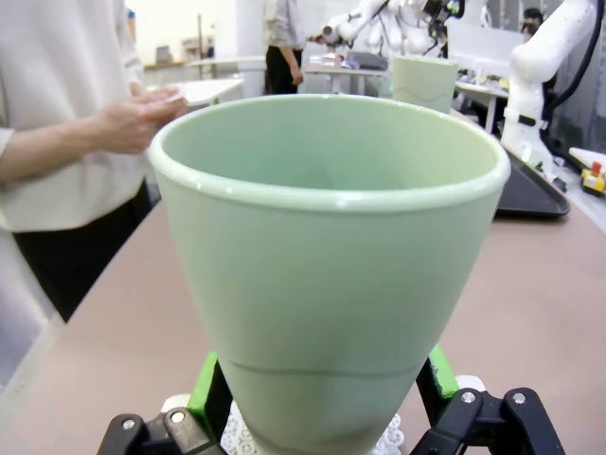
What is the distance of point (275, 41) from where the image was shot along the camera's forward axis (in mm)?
2198

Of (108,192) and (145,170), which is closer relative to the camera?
(108,192)

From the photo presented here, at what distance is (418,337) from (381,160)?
0.06 metres

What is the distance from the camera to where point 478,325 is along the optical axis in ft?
0.76

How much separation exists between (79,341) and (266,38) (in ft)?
8.23

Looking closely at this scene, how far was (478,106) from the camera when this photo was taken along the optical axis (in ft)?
7.73

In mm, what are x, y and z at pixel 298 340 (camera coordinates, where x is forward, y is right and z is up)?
(67, -1, -22)

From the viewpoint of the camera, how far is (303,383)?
7.7 centimetres

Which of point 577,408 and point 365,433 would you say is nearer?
point 365,433

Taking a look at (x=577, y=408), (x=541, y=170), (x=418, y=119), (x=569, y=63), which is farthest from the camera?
(x=569, y=63)

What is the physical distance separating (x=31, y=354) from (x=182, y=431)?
1.67 m

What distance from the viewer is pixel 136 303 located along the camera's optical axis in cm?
25.1

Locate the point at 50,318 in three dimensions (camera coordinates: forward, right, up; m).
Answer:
(1.356, -1.250, -0.421)

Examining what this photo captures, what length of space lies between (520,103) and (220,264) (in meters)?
1.02

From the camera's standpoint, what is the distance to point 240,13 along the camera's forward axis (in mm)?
3369

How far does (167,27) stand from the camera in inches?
158.93

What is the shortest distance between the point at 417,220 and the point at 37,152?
1.585ft

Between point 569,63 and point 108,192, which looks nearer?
point 108,192

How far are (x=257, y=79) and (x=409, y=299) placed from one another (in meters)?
4.00

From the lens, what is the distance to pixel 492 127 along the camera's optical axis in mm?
2267

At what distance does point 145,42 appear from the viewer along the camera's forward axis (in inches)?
159.19

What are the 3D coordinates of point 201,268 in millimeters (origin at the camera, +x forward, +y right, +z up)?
(65, -20, -7)

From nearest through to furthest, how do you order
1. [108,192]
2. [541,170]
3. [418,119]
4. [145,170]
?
[418,119], [108,192], [145,170], [541,170]
